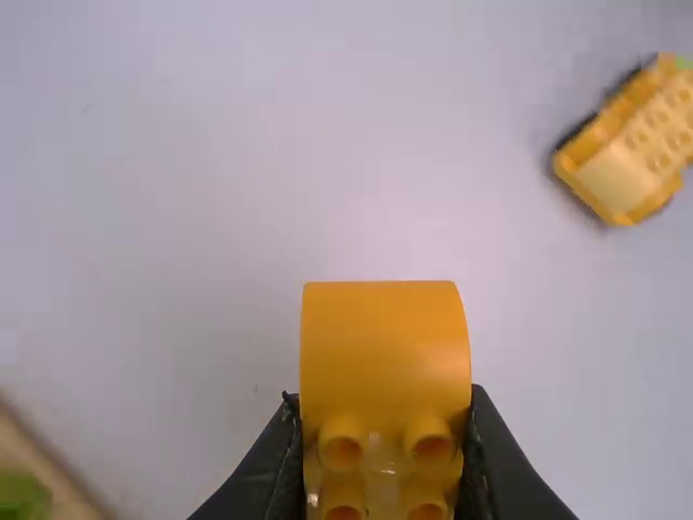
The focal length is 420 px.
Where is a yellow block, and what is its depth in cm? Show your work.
Position in the image: (386, 371)
Edges: (301, 400), (470, 400)
Apparent size = 470 - 301 = 169 px
Actual size: about 3.0 cm
Depth = focal length * actual size / apparent size = 420 * 3.0 / 169 = 7.5 cm
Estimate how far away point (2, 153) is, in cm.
23.1
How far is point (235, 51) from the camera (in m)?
0.244
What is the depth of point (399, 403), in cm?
7.3
